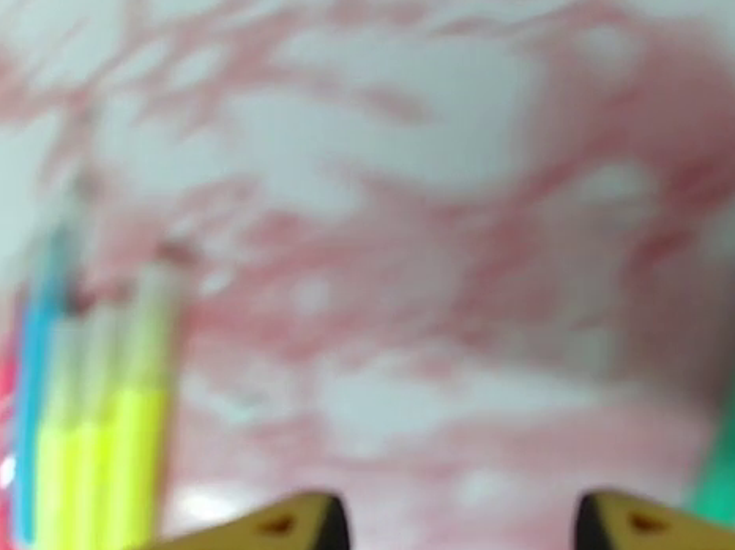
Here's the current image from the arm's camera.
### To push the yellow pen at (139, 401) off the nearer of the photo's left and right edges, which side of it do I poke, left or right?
right

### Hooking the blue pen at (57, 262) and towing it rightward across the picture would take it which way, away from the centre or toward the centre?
toward the centre

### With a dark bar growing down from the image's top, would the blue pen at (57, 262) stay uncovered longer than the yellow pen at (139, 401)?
no

